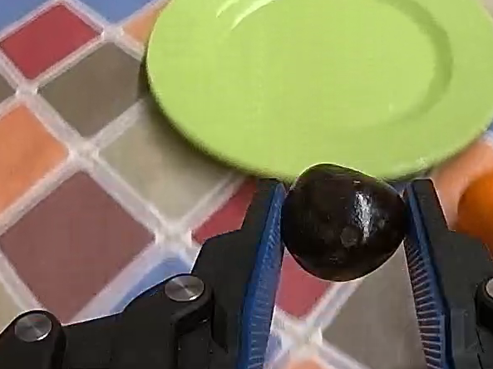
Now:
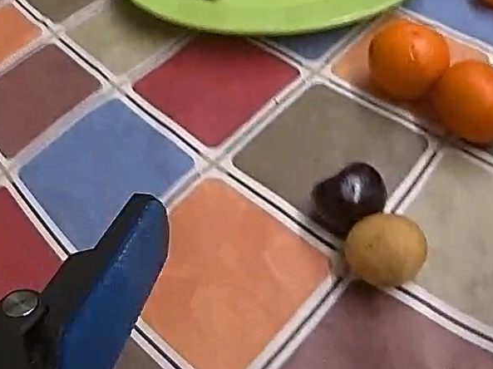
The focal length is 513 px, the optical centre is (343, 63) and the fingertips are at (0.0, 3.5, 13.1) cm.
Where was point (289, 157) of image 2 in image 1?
[383, 328]
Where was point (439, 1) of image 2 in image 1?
out of view
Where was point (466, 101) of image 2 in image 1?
out of view
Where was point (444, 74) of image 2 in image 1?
out of view
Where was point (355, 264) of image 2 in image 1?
out of view
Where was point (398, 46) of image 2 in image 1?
out of view
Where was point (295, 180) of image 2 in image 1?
[392, 355]
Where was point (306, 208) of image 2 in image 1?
out of view
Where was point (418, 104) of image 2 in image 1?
out of view
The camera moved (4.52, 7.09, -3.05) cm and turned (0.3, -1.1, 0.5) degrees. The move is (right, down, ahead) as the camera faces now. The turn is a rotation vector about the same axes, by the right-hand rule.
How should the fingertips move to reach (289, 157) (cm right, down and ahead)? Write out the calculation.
Same point in image 1: (383, 328)
Lens distortion: too large to triangulate
Depth by eye ≈ 22.5 cm
Right of the camera = (x − centre x) × depth / focal length = (289 − 343) × 22.5 / 513 = -2.4 cm
Down from the camera = (y − centre y) × depth / focal length = (157 − 63) × 22.5 / 513 = 4.1 cm
From the fingertips = (right, down, depth) − fingertips = (-2.4, 4.1, 22.5) − (0.0, 3.5, 13.1) = (-2.4, 0.6, 9.4) cm
Between the fingers? no
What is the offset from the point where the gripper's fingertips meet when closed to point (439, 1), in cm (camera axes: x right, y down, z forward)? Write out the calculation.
Same point in image 1: out of view, so can't triangulate
Depth by eye ≈ 32.7 cm
Right of the camera = (x − centre x) × depth / focal length = (439 − 343) × 32.7 / 513 = 6.1 cm
Down from the camera = (y − centre y) × depth / focal length = (1 − 63) × 32.7 / 513 = -4.0 cm
From the fingertips = (right, down, depth) − fingertips = (6.1, -4.0, 32.7) − (0.0, 3.5, 13.1) = (6.1, -7.5, 19.6) cm
Between the fingers? no
